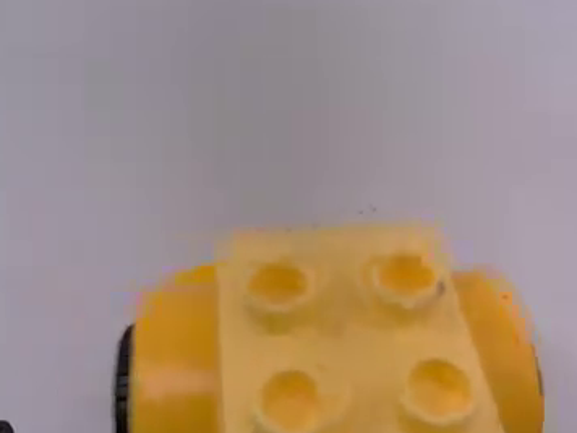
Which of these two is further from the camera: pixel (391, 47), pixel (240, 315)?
Pixel (391, 47).
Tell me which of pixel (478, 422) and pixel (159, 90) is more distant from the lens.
Pixel (159, 90).
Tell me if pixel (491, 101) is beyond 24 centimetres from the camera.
No.
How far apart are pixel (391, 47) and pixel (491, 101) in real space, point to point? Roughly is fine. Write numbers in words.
Four centimetres.
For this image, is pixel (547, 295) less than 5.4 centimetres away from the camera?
No.
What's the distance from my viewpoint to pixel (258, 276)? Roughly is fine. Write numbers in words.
Eight centimetres.
